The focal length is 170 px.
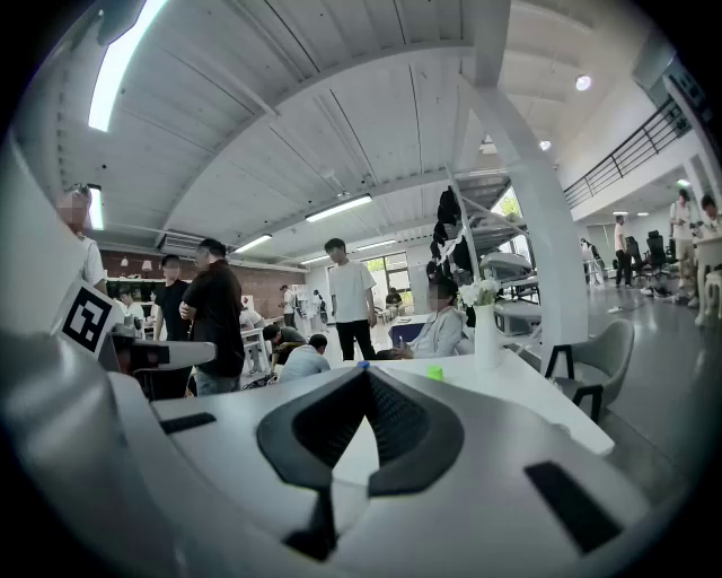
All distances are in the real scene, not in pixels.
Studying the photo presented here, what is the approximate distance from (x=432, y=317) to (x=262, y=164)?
264.2 centimetres

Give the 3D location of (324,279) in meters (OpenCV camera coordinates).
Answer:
(-1.265, -0.151, 4.993)

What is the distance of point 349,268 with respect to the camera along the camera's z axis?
1.78 metres

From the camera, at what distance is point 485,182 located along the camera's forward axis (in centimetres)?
110.2

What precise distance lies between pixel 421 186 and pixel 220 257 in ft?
9.30

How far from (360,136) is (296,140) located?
0.74 metres

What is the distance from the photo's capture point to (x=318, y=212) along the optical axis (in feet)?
8.59

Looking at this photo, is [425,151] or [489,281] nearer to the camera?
[489,281]

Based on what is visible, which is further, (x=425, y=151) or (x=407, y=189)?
(x=407, y=189)

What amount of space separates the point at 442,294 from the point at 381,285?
156.30 inches

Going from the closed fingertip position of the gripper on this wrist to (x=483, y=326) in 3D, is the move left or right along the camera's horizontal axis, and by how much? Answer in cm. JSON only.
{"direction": "right", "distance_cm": 41.8}

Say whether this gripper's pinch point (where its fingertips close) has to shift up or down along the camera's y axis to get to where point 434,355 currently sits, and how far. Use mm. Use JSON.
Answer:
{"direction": "down", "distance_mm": 427}

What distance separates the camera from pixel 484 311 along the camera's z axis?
0.52 meters

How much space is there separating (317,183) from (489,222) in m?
2.40

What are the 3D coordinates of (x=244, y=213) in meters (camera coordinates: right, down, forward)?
(-2.301, -1.327, 2.659)

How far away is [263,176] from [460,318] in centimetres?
286.1

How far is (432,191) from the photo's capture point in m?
2.98

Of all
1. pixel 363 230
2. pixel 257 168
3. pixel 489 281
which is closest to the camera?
pixel 489 281

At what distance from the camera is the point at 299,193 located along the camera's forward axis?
99.57 inches

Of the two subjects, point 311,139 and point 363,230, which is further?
point 363,230

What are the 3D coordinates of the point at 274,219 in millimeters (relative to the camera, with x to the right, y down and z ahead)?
(-1899, -1341, 3140)

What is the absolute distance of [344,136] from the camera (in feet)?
5.19

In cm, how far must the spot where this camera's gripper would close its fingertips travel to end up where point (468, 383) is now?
55.1

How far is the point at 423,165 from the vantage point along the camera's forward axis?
7.291 ft

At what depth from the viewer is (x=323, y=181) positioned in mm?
2343

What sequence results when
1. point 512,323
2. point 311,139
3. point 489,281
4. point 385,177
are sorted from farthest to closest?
point 385,177 → point 311,139 → point 512,323 → point 489,281

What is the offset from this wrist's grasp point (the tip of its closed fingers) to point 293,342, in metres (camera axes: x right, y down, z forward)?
(-0.941, 0.706, 1.945)
